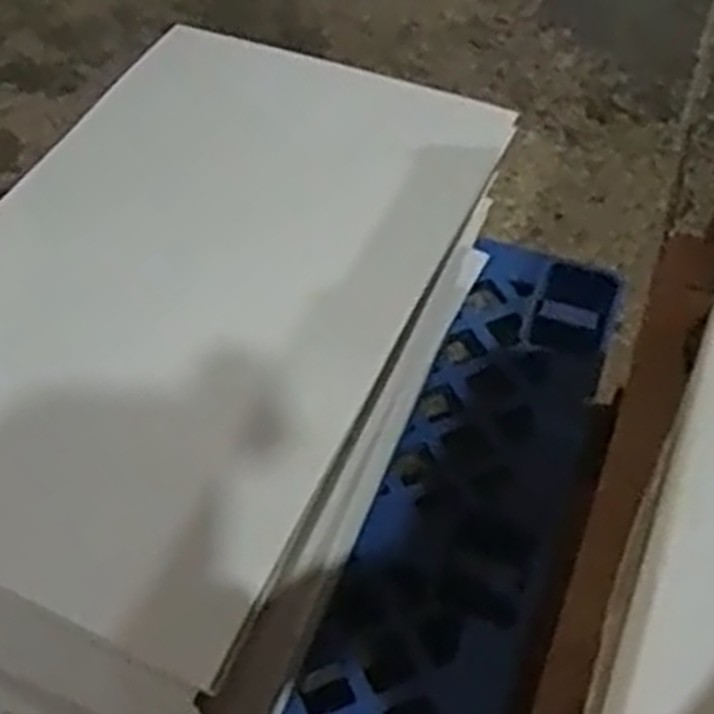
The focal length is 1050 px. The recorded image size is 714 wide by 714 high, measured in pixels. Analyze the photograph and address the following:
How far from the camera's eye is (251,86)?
1.300 metres

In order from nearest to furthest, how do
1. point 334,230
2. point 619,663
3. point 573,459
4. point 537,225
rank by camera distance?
point 619,663
point 334,230
point 573,459
point 537,225

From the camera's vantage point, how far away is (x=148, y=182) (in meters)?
1.219

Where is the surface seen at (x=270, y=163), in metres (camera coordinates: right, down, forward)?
(-0.104, -0.232, 1.245)

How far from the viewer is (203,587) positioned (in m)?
0.926

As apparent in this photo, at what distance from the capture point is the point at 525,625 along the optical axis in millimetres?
1263

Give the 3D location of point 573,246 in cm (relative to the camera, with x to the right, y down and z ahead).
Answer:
(38.6, -20.0, 192.6)

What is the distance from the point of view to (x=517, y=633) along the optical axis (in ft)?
4.140

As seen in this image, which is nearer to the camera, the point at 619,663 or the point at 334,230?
the point at 619,663

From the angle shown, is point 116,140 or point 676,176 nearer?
point 116,140

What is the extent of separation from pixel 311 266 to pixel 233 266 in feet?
0.290

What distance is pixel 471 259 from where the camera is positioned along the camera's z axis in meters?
1.486

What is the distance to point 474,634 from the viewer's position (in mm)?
1280

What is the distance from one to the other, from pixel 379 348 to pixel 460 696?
43.3 cm

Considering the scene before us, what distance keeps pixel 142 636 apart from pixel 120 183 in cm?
53.6

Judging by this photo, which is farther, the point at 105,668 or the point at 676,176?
the point at 676,176

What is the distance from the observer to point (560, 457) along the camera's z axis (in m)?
1.411

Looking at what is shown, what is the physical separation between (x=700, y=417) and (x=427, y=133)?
27.18 inches

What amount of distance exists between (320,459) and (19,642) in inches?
13.31

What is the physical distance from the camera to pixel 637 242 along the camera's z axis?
1.949 meters

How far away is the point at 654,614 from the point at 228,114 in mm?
882

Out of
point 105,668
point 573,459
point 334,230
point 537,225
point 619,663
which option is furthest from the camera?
point 537,225

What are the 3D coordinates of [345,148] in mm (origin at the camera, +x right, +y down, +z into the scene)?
(-14, -251, 1252)
